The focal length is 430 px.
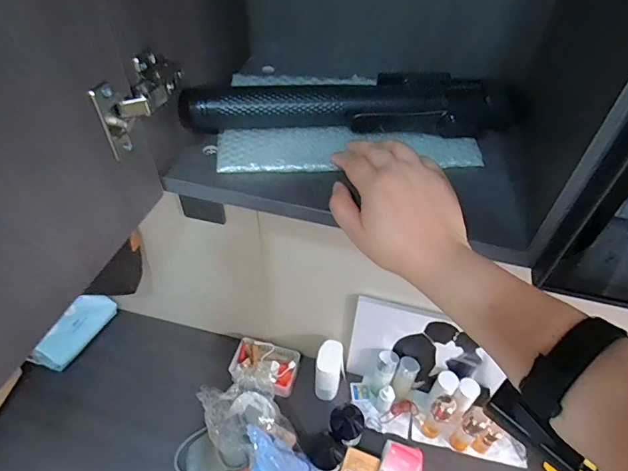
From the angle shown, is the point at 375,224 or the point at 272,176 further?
the point at 272,176

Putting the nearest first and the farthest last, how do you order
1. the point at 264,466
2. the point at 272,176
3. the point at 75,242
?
the point at 75,242, the point at 272,176, the point at 264,466

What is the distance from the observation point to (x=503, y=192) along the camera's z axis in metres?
0.411

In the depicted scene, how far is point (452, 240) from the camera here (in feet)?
1.118

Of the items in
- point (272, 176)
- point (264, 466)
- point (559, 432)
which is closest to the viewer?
point (559, 432)

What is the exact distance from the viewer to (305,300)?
1.011 metres

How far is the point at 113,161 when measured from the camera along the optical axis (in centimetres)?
34.1

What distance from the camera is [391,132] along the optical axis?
0.443m

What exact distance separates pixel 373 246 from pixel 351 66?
0.969ft

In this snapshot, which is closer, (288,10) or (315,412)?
(288,10)

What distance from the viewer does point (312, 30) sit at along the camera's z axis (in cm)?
53.5

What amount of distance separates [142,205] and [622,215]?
43.3 centimetres

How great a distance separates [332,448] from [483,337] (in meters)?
0.725

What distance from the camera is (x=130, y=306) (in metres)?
1.228

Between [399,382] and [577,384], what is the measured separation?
0.823 m

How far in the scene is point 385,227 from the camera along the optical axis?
0.344 metres

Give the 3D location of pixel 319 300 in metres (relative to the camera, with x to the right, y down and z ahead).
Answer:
(0.014, 0.150, 1.006)

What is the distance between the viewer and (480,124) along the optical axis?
0.452 metres

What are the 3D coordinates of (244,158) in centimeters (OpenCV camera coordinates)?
(-6.7, -7.4, 42.0)

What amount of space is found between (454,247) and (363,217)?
0.247 feet

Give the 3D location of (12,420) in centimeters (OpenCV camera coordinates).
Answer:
(-70.8, 43.5, 101.9)

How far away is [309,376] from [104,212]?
900 mm

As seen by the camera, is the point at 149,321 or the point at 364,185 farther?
the point at 149,321
